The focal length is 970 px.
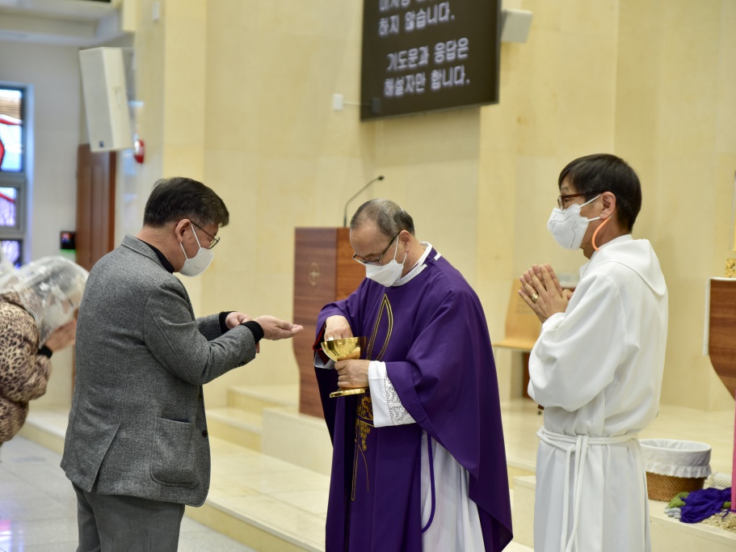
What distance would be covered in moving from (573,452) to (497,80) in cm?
477

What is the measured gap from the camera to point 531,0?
25.1 feet

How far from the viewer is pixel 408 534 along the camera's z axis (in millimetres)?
3088

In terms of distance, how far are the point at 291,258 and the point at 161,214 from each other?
19.7 feet

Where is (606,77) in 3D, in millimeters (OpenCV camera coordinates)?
(1973, -1639, 8054)

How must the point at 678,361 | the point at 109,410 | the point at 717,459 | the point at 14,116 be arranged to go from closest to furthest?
the point at 109,410
the point at 717,459
the point at 678,361
the point at 14,116

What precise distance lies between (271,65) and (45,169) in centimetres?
269

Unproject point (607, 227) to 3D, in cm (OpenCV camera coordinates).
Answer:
(70, -14, 282)

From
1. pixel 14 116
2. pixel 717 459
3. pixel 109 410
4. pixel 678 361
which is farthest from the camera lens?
pixel 14 116

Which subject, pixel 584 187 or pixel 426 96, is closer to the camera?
pixel 584 187

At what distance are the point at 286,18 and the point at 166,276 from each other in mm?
6412

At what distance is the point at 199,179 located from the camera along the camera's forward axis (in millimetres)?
8151

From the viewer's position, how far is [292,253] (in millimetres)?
8920

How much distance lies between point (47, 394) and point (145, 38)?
355 centimetres

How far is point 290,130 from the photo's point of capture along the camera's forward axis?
8.78 metres

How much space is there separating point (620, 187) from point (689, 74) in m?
5.33

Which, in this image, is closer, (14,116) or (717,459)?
(717,459)

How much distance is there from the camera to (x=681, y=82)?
25.3 ft

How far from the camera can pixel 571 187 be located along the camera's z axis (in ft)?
9.36

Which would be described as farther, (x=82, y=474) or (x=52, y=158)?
(x=52, y=158)

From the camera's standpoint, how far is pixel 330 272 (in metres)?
6.81

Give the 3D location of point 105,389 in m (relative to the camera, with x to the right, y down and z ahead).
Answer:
(-0.73, 0.31, 2.69)

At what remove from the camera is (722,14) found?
24.2 feet
